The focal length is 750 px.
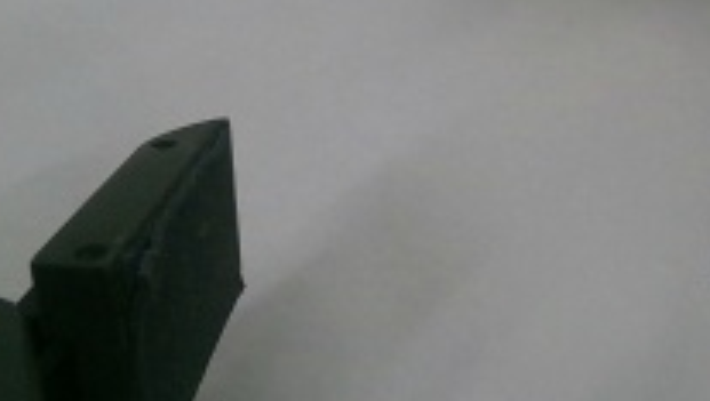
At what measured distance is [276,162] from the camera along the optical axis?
0.505 ft

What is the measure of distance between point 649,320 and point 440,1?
0.09 metres

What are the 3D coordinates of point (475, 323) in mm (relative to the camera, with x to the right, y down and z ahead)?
(24, 25, 149)

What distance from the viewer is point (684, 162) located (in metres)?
0.19

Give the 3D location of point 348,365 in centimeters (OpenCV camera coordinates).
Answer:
(-0.1, 3.0, 13.8)

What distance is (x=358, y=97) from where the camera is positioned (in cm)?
16.8

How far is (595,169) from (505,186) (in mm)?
27

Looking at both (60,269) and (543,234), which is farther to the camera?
(543,234)

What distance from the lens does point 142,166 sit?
8.7cm

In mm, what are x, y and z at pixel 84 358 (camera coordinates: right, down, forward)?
(-25, 14, 71)

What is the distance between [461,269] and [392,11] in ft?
0.23

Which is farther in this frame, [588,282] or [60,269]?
[588,282]

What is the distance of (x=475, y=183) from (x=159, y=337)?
4.06 inches

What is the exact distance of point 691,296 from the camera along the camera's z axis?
0.552ft

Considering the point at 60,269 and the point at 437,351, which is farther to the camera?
the point at 437,351

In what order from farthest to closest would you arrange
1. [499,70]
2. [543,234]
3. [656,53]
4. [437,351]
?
1. [656,53]
2. [499,70]
3. [543,234]
4. [437,351]

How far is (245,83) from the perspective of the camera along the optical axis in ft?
0.53

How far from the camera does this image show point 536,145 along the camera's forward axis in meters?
0.18

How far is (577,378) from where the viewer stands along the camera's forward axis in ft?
0.49

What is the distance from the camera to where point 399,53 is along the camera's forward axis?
0.18 meters

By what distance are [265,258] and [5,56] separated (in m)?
0.07

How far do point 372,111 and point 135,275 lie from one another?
0.10 meters

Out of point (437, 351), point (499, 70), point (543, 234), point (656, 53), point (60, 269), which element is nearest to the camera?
point (60, 269)
